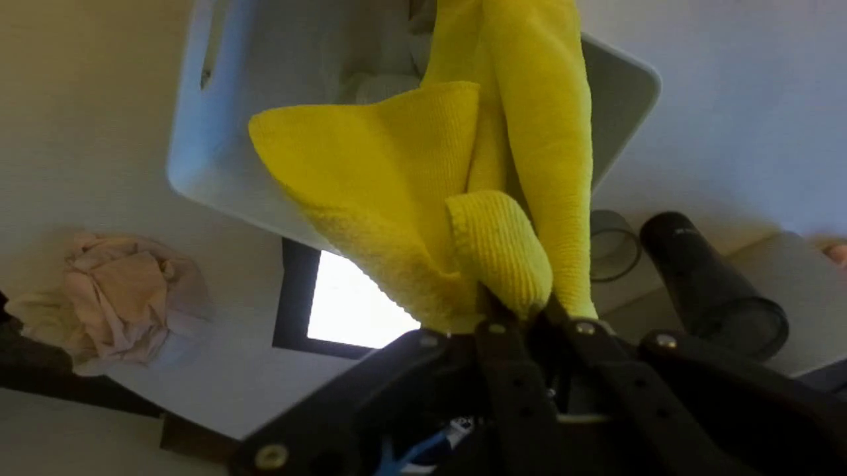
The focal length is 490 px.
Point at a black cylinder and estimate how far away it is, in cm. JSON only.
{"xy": [736, 319], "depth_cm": 47.8}
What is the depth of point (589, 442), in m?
0.090
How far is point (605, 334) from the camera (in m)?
0.126
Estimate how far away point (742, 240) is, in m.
0.665
